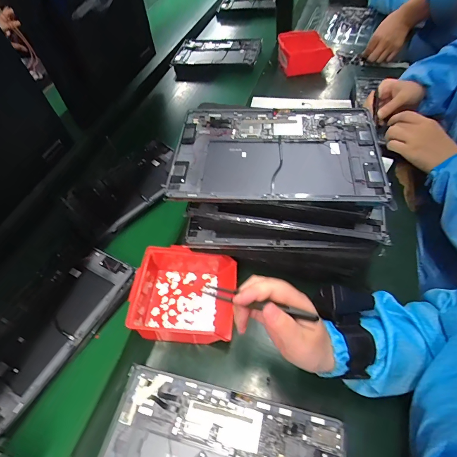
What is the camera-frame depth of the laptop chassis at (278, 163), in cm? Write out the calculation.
Opposite edges: (173, 155), (382, 160)
Actual size across the view ~ 27.4 cm
Size in the image = sqrt((382 - 173)**2 + (160 - 155)**2) = 209 px
Focal length ~ 300 px
Depth = focal length * actual size / size in the image = 300 * 27.4 / 209 = 39.3 cm
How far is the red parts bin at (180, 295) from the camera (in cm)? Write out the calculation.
Opposite edges: (131, 287), (235, 287)
Actual size across the view ~ 15.2 cm
Size in the image = 235 - 131 = 104 px
Depth = focal length * actual size / size in the image = 300 * 15.2 / 104 = 43.8 cm
